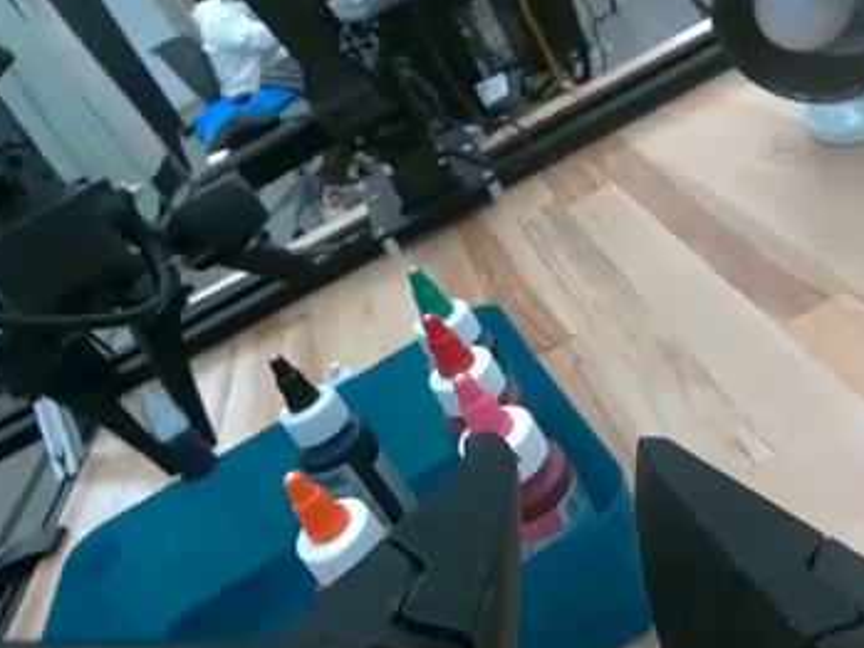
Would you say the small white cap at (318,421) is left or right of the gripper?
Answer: left
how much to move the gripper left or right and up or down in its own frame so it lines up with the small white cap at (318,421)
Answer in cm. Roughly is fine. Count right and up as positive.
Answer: (-9, -10)
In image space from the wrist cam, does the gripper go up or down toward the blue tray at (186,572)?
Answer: down
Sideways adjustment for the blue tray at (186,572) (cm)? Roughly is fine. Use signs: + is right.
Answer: -18
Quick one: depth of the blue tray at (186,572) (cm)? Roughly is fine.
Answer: 43
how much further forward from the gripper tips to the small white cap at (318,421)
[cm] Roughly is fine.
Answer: 21
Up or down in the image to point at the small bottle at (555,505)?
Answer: down
